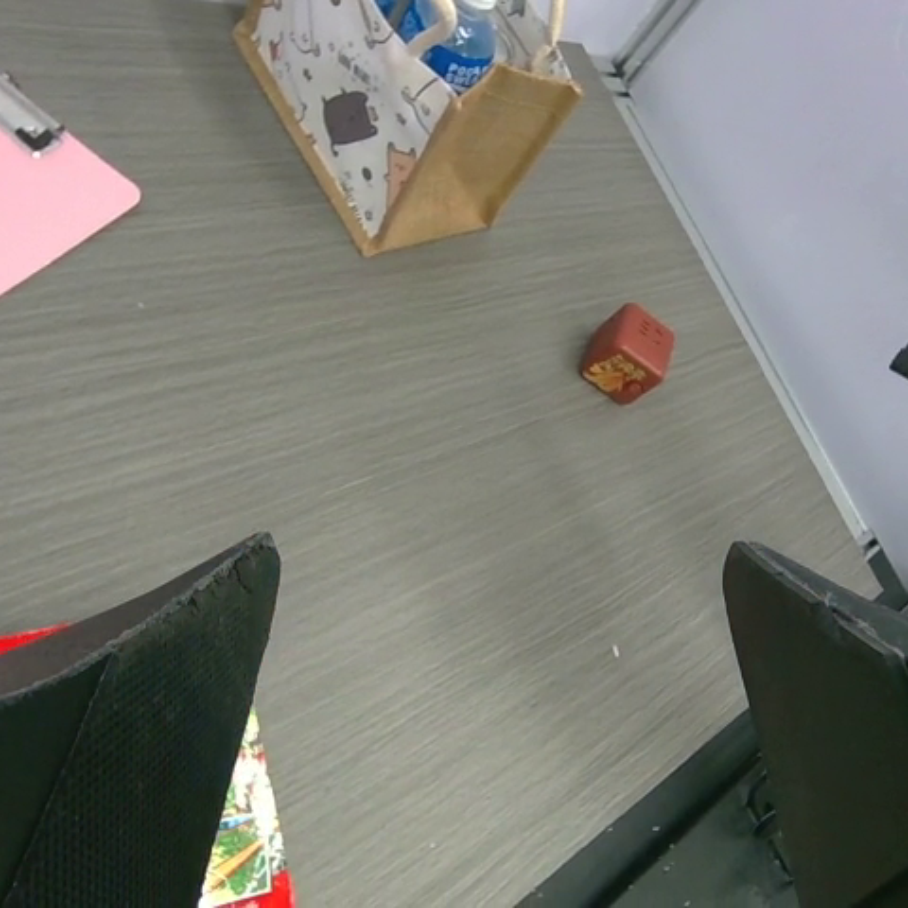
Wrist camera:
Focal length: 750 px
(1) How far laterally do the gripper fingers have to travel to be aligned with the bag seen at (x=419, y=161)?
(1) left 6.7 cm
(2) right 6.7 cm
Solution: 1
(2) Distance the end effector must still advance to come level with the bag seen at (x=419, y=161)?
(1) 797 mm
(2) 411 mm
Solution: 2
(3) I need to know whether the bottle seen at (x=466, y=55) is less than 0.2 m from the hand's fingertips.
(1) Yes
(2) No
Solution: 2
